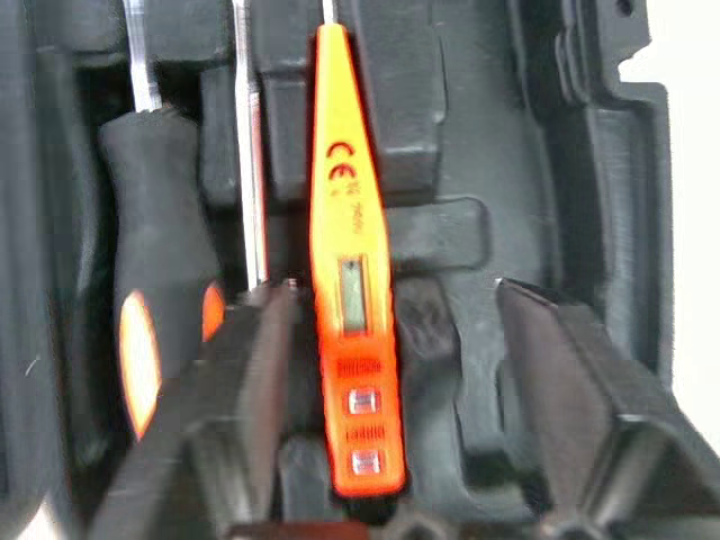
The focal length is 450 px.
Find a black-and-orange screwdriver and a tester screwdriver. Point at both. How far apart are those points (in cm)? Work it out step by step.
Black-and-orange screwdriver: pixel (152, 326), depth ~ 9.3 cm
Tester screwdriver: pixel (350, 281), depth ~ 10.2 cm
Difference in the image plane ~ 4.3 cm
Depth difference = 10.2 - 9.3 = 0.9 cm
Straight-line distance = sqrt(difference in the image plane**2 + depth difference**2) = sqrt(4.3**2 + 0.9**2) = 4.4 cm
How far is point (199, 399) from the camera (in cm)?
6.5
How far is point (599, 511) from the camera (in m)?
0.065
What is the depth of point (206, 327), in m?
0.096
